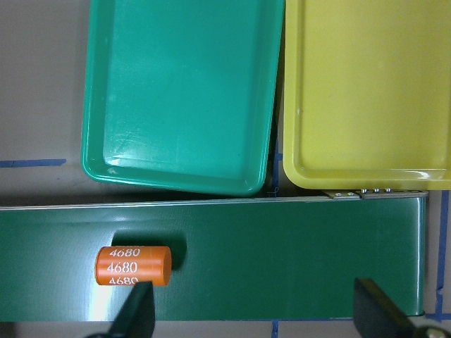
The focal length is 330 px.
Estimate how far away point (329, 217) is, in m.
0.395
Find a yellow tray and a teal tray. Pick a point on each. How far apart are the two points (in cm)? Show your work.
Yellow tray: at (367, 116), depth ≈ 44.8 cm
Teal tray: at (180, 72), depth ≈ 45.3 cm
Difference in the image plane ≈ 26.4 cm
Depth difference = 45.3 − 44.8 = 0.5 cm
Straight-line distance = √(difference in the image plane² + depth difference²) = √(26.4² + 0.5²) = 26.4 cm
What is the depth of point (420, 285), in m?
0.398
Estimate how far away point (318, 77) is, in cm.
44.5
